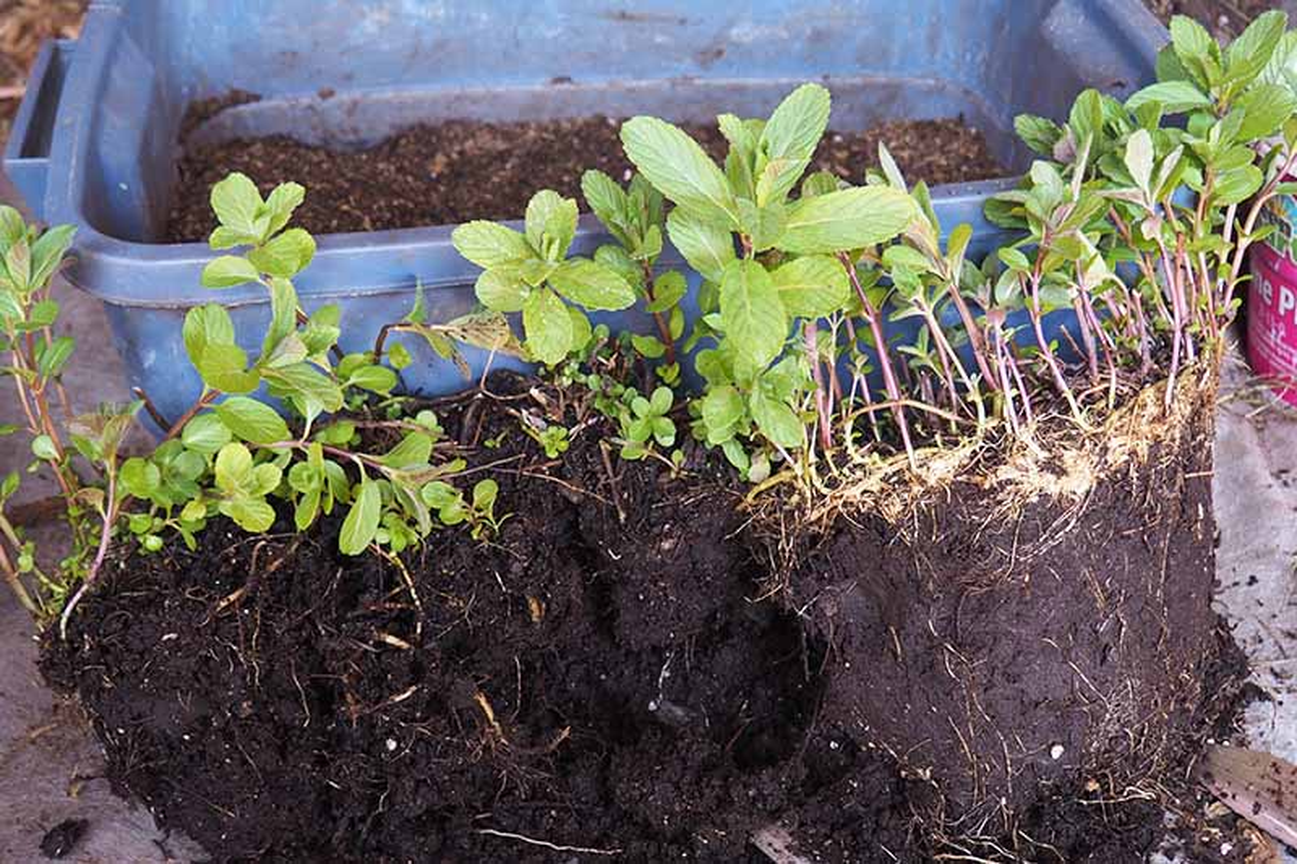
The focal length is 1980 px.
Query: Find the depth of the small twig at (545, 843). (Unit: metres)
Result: Close to 0.640 m.
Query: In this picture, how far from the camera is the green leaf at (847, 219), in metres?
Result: Roughly 0.555 m from the viewpoint.
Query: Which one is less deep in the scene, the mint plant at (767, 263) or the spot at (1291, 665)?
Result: I'd say the mint plant at (767, 263).
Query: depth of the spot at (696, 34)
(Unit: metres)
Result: Looks like 0.818 m.
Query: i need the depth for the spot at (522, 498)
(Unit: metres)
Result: Estimated at 0.636 m.
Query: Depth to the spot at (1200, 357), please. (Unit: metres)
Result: Looks like 0.623 m.
